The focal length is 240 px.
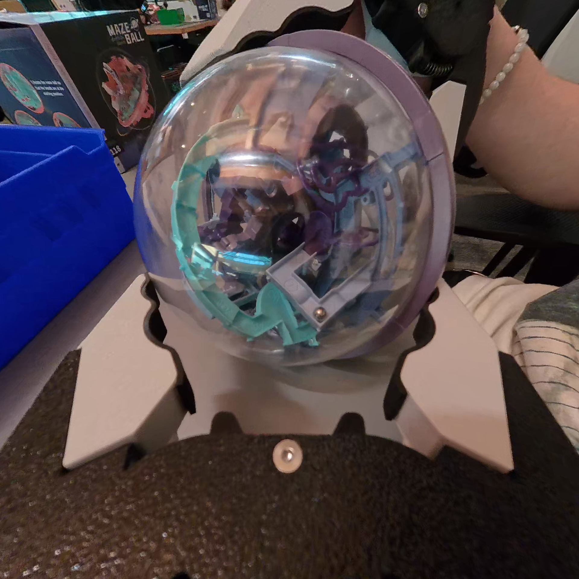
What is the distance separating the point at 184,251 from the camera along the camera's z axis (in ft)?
0.320

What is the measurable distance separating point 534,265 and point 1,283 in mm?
600

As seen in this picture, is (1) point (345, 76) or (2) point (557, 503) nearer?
(2) point (557, 503)

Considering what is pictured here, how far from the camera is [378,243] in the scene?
9.3 centimetres

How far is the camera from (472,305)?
247mm

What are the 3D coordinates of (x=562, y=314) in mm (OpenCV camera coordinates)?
(198, 18, 176)

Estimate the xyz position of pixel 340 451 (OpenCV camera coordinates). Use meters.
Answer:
(0.011, 0.034, 0.051)

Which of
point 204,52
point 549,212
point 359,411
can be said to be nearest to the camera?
point 204,52

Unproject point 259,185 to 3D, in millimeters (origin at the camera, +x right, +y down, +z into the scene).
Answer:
(-11, -39, 91)

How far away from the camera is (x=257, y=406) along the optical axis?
0.162 m

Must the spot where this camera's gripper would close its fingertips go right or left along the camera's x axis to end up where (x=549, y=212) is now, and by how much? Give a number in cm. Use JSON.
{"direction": "right", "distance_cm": 33.8}

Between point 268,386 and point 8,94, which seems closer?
point 268,386

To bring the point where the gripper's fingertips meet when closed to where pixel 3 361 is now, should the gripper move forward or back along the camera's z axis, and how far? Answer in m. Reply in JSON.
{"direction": "forward", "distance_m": 0.036}

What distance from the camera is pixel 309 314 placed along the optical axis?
9.4 cm

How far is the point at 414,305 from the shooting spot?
10.3 cm

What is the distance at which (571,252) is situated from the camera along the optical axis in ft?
0.954

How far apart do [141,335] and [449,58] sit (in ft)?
0.685

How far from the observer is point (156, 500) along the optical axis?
0.144ft

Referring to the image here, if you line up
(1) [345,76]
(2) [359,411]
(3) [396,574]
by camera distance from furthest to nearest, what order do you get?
(2) [359,411] → (1) [345,76] → (3) [396,574]

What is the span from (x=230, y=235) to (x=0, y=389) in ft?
0.759

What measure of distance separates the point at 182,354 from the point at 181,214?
5.10 inches

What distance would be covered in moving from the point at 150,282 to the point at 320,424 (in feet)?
0.425

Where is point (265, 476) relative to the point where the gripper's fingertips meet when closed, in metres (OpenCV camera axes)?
(-0.005, 0.051, -0.106)

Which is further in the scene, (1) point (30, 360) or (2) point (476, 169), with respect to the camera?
(2) point (476, 169)

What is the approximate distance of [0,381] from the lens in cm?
18.5

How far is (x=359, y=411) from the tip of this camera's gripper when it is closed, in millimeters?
104

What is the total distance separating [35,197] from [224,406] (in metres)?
0.211
